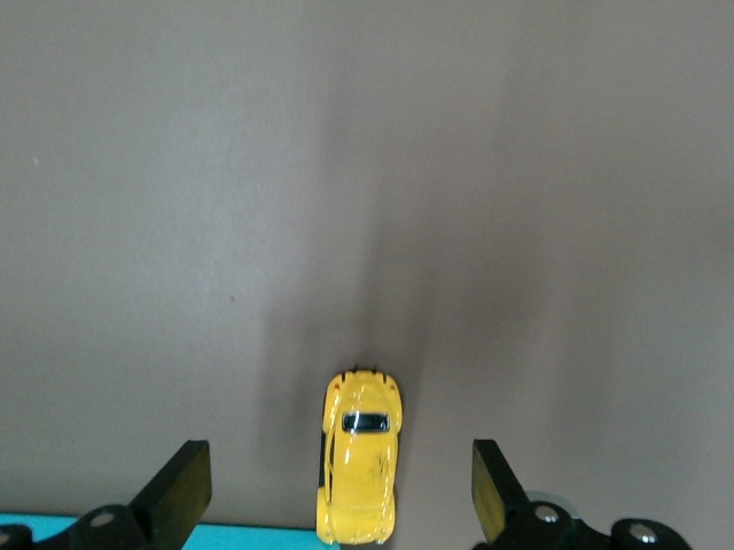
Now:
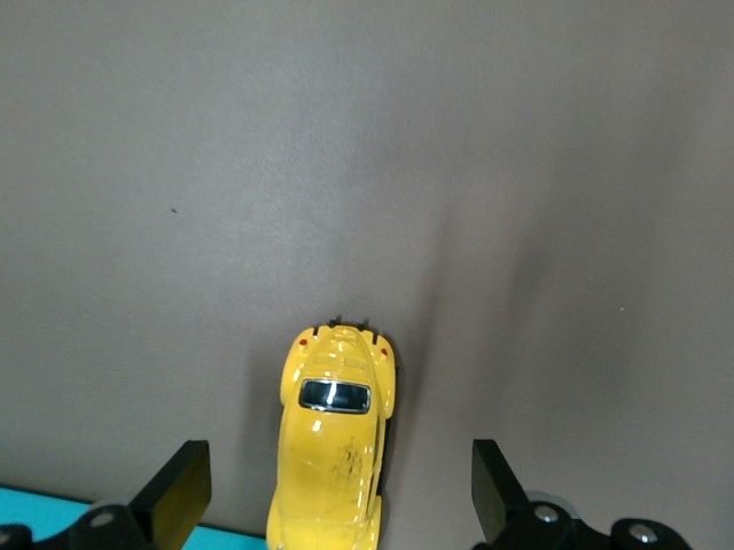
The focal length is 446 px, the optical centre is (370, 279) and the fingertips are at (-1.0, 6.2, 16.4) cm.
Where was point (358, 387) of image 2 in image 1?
[379, 414]
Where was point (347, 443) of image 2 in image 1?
[377, 453]
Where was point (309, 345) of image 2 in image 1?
[341, 388]
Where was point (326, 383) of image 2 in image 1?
[357, 414]
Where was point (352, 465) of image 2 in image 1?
[382, 467]
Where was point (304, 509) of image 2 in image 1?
[348, 502]
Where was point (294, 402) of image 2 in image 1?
[338, 429]
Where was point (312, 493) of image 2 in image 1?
[355, 489]
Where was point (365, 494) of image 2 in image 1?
[389, 487]
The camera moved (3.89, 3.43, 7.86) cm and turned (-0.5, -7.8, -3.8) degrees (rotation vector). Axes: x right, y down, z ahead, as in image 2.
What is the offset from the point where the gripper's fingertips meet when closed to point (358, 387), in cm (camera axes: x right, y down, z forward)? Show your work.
Match in image 1: (379, 414)
Lens distortion: small
With the camera's turn undone = (379, 414) rotated by (0.5, 7.8, 3.8) degrees = (431, 414)
Disparity in x = 431 − 358 = 73 px
Pixels from centre = 431 − 370 = 61 px
Depth = (focal length × move right − pixels from centre × move ahead) ÷ disparity = (446 × 3.89 − 61 × 7.86) ÷ 73 = (1734.94 − 479.46) ÷ 73 = 1255.48 ÷ 73 = 17.2 cm
Right of the camera = (x − centre x) × depth ÷ focal length = (358 − 370) × 17.2 ÷ 446 = -0.5 cm
Down from the camera = (y − centre y) × depth ÷ focal length = (387 − 279) × 17.2 ÷ 446 = 4.2 cm
From the fingertips = (right, down, depth) − fingertips = (-0.5, 4.2, 17.2) − (-1.0, 6.2, 16.4) = (0.5, -2.0, 0.8) cm
Between the fingers? no
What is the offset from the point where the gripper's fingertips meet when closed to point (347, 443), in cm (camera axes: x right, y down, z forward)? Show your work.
Match in image 1: (377, 453)
Lens distortion: small
With the camera's turn undone = (377, 453) rotated by (0.5, 7.8, 3.8) degrees = (426, 452)
Disparity in x = 426 − 347 = 79 px
Pixels from centre = 426 − 370 = 56 px
Depth = (focal length × move right − pixels from centre × move ahead) ÷ disparity = (446 × 3.89 − 56 × 7.86) ÷ 79 = (1734.94 − 440.16) ÷ 79 = 1294.78 ÷ 79 = 16.4 cm
Right of the camera = (x − centre x) × depth ÷ focal length = (347 − 370) × 16.4 ÷ 446 = -0.8 cm
Down from the camera = (y − centre y) × depth ÷ focal length = (443 − 279) × 16.4 ÷ 446 = 6.0 cm
From the fingertips = (right, down, depth) − fingertips = (-0.8, 6.0, 16.4) − (-1.0, 6.2, 16.4) = (0.2, -0.2, 0.0) cm
Between the fingers? yes
